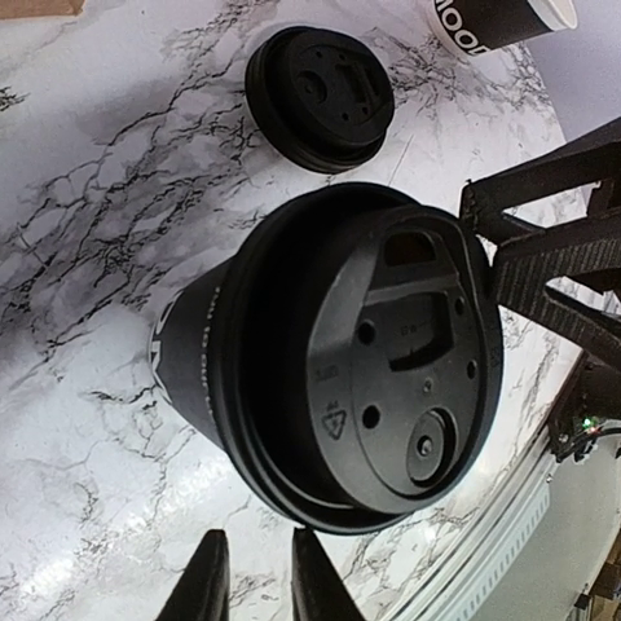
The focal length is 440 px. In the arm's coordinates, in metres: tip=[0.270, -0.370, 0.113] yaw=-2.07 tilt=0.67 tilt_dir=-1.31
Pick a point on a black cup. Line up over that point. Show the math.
Black cup: at (333, 355)
Where the gripper would land: (144, 444)
Offset right in the image ≈ 0.006 m
Offset up in the image ≈ 0.046 m
Image right, in the arm's axes = (cos(yaw), sin(yaw)) = (cos(-2.07), sin(-2.07)) = (-0.479, -0.878)
Image up, in the arm's axes = (-sin(yaw), cos(yaw)) = (0.878, -0.479)
Move = offset right * image right + offset up * image up = 0.006 * (-0.479, -0.878) + 0.046 * (0.878, -0.479) = (0.038, -0.027) m
New position = tip + move = (0.270, -0.370) + (0.038, -0.027) = (0.308, -0.397) m
Distance to move = sqrt(0.038^2 + (-0.027)^2) = 0.047 m
Lined up to begin with (within 0.02 m)? 0.047 >= 0.02, so no
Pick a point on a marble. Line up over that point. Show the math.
Marble: at (43, 175)
Where the gripper would land: (144, 444)
Offset right in the image ≈ -0.044 m
Offset up in the image ≈ 0.116 m
Image right, in the arm's axes = (cos(yaw), sin(yaw)) = (cos(-2.07), sin(-2.07)) = (-0.479, -0.878)
Image up, in the arm's axes = (-sin(yaw), cos(yaw)) = (0.878, -0.479)
Move = offset right * image right + offset up * image up = -0.044 * (-0.479, -0.878) + 0.116 * (0.878, -0.479) = (0.123, -0.017) m
New position = tip + move = (0.270, -0.370) + (0.123, -0.017) = (0.393, -0.387) m
Distance to move = sqrt(0.123^2 + (-0.017)^2) = 0.124 m
Lined up to begin with (within 0.02 m)? 0.124 >= 0.02, so no
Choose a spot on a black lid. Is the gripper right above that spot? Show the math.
Black lid: at (318, 91)
Where the gripper would land: (144, 444)
Offset right in the image ≈ 0.083 m
Offset up in the image ≈ 0.173 m
Image right, in the arm's axes = (cos(yaw), sin(yaw)) = (cos(-2.07), sin(-2.07)) = (-0.479, -0.878)
Image up, in the arm's axes = (-sin(yaw), cos(yaw)) = (0.878, -0.479)
Move = offset right * image right + offset up * image up = 0.083 * (-0.479, -0.878) + 0.173 * (0.878, -0.479) = (0.112, -0.156) m
New position = tip + move = (0.270, -0.370) + (0.112, -0.156) = (0.382, -0.526) m
Distance to move = sqrt(0.112^2 + (-0.156)^2) = 0.192 m
Lined up (within 0.02 m)? 0.192 >= 0.02, so no
